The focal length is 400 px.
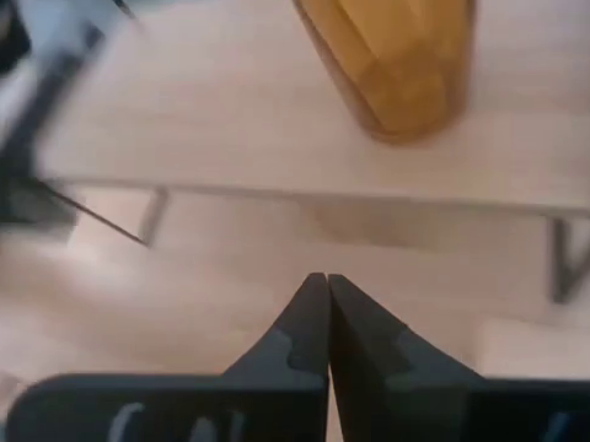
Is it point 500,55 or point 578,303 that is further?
point 578,303

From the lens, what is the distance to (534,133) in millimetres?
188

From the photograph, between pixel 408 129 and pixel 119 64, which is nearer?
pixel 408 129

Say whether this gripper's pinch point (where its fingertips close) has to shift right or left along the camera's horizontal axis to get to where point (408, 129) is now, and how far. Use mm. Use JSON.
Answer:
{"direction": "right", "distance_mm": 48}

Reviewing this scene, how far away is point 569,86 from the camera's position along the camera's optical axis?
191 mm

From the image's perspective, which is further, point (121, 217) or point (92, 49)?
point (121, 217)

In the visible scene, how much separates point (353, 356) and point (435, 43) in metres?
0.144

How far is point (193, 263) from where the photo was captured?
1.352 ft

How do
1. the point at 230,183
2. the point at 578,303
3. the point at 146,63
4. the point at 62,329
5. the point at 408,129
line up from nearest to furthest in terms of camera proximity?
the point at 408,129
the point at 230,183
the point at 578,303
the point at 146,63
the point at 62,329

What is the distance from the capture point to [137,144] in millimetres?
295

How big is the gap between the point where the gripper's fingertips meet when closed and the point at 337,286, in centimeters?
1.4

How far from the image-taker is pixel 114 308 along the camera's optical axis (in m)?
0.426

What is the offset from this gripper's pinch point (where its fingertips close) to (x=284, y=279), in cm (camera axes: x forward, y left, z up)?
(25.6, 1.9, -3.5)

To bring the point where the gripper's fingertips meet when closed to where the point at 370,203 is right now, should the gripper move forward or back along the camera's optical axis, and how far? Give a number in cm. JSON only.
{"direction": "forward", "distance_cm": 9.9}

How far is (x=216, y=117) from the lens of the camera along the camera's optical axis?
0.904 feet

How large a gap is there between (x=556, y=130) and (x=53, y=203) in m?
0.231

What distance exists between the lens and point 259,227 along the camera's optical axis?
40.0cm

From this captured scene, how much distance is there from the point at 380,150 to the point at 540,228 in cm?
17.2

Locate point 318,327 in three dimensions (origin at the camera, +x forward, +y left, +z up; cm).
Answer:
(7.3, -0.4, -1.9)

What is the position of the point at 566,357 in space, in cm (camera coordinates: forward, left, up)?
(26.5, -18.0, -9.1)

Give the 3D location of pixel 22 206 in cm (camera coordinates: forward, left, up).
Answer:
(16.7, 11.6, 0.6)

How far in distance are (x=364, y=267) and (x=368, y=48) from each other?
0.693 feet

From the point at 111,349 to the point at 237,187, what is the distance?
27.1cm

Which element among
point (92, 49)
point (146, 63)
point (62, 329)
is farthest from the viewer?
point (62, 329)

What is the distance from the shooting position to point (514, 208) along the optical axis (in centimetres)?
17.9

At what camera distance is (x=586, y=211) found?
16.7 centimetres

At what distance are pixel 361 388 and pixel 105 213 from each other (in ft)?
1.620
